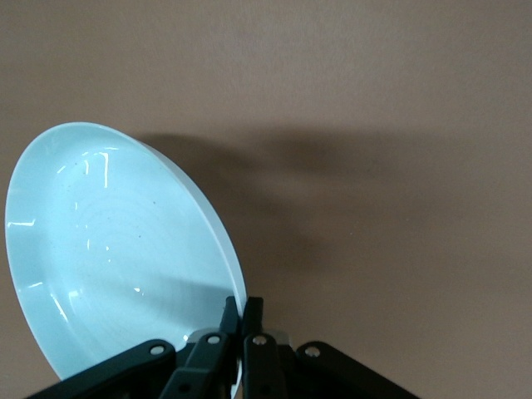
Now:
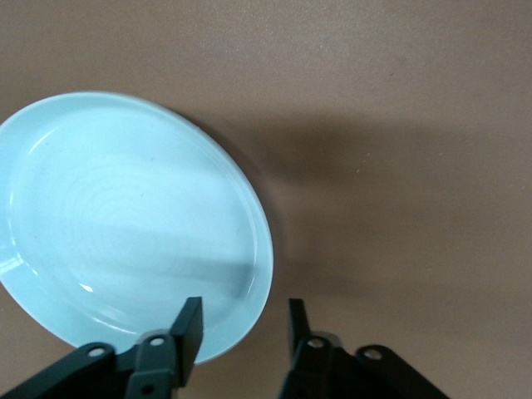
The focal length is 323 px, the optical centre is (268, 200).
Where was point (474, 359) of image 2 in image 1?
[450, 362]
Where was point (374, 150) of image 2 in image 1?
[362, 219]
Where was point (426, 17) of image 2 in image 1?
[388, 135]
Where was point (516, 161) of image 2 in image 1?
[460, 221]
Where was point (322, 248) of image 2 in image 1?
[330, 288]
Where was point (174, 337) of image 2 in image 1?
on the gripper
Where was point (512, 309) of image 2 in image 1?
[473, 323]
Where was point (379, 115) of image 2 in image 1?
[363, 196]
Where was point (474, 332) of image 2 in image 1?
[448, 342]
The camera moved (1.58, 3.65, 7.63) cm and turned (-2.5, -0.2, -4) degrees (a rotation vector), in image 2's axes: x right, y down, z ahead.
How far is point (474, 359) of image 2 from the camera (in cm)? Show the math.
Match in image 1: (450, 362)
Lens distortion: small
With the camera's turn undone = (450, 362) rotated by (2.5, 0.2, 4) degrees = (437, 357)
Shift in x = 437 − 474 = -37 px
Pixels from centre = 437 − 268 = 169 px
Depth = (focal length × move right − pixels from centre × move ahead) ÷ shift = (323 × 1.58 − 169 × 7.63) ÷ (-37) = (510.34 − 1289.47) ÷ (-37) = -779.13 ÷ (-37) = 21.1 cm
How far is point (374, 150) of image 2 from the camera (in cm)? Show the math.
Match in image 1: (362, 219)
Lens distortion: small
With the camera's turn undone = (362, 219) rotated by (2.5, 0.2, 4) degrees = (362, 211)
Shift in y = 211 − 150 = 61 px
Pixels from centre = 211 − 200 = 11 px
Depth = (focal length × move down − pixels from centre × move ahead) ÷ shift = (323 × 3.65 − 11 × 7.63) ÷ 61 = (1178.95 − 83.93) ÷ 61 = 1095.02 ÷ 61 = 18.0 cm
